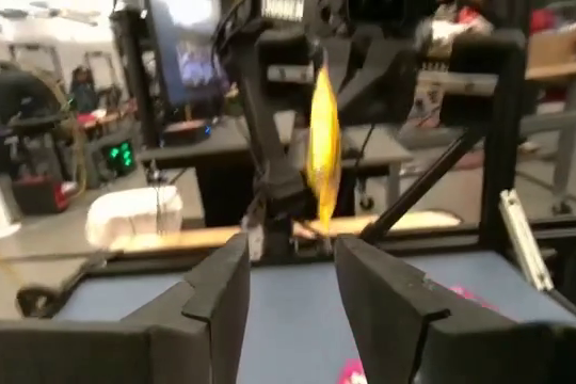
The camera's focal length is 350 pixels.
Next target the yellow Sour Patch packet: what gripper-frame move gets the fingertips there? Answer in meters. Answer in JSON. Positive means right and up and forward.
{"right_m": 0.021, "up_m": 0.023, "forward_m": 0.090}
